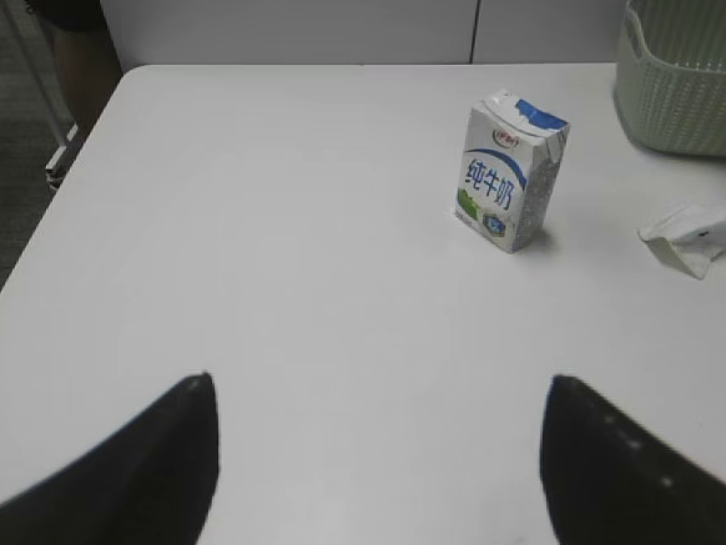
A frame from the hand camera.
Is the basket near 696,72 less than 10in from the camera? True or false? False
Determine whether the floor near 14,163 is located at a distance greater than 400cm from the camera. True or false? False
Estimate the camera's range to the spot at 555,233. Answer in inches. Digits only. 19.6
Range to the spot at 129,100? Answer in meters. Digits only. 0.618
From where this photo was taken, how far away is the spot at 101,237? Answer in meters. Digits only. 0.486
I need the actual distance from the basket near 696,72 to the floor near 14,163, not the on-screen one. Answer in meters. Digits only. 1.521
